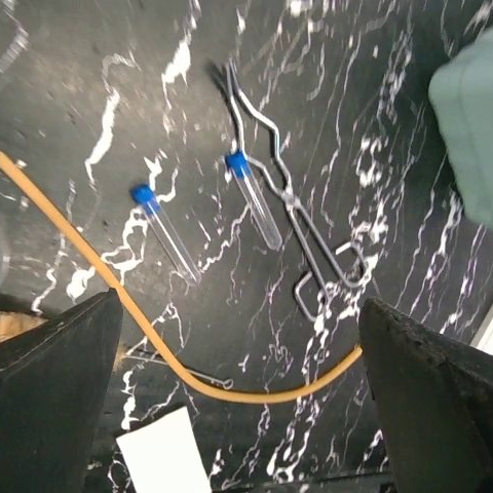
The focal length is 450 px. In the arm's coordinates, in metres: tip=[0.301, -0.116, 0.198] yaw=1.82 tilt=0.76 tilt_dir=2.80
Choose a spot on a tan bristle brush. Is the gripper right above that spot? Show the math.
Tan bristle brush: at (7, 324)
Where the gripper would land: (117, 214)
Offset right in the picture ~ -0.074 m
Offset up in the picture ~ -0.057 m
Picture right, in the arm's axes = (cos(yaw), sin(yaw)) = (cos(1.82), sin(1.82)) = (-0.247, 0.969)
Picture up, in the arm's axes = (-sin(yaw), cos(yaw)) = (-0.969, -0.247)
Move = offset right * picture right + offset up * picture up = -0.074 * (-0.247, 0.969) + (-0.057) * (-0.969, -0.247) = (0.074, -0.058) m
Target = tip + move = (0.301, -0.116) + (0.074, -0.058) = (0.375, -0.174) m
Distance to move = sqrt(0.074**2 + (-0.058)**2) = 0.094 m
Lined up (within 0.02 m)? 0.094 >= 0.02, so no
